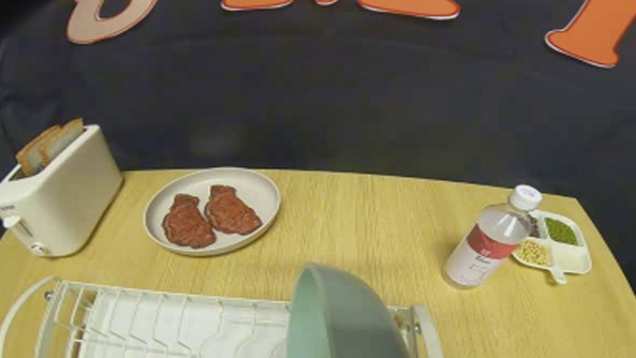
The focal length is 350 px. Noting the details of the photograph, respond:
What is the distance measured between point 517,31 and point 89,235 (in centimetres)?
74.6

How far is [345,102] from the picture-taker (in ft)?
1.932

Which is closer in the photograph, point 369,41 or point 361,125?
point 369,41

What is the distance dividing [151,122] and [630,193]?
1041 millimetres

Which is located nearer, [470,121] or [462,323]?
[462,323]

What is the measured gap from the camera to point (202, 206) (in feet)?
1.702

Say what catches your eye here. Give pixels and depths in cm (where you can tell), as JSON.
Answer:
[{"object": "white toaster", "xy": [57, 189]}, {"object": "wooden table", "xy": [380, 219], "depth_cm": 51.1}, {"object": "water bottle", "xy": [491, 242]}]

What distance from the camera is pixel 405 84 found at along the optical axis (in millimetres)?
551

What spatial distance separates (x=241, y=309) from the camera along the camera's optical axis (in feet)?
1.233

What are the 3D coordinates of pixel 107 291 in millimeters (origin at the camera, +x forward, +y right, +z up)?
(383, -285, -141)

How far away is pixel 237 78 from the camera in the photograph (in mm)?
581

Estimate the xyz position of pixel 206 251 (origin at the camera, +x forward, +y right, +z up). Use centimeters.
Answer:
(43.9, -14.9, -10.0)

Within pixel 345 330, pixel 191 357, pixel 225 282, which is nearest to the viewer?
pixel 345 330

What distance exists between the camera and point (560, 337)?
0.344m

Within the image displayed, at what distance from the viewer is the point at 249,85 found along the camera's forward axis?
23.09 inches

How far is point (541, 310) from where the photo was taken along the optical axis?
0.381m

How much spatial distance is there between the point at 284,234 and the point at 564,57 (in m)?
0.556

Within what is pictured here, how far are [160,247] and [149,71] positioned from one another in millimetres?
372
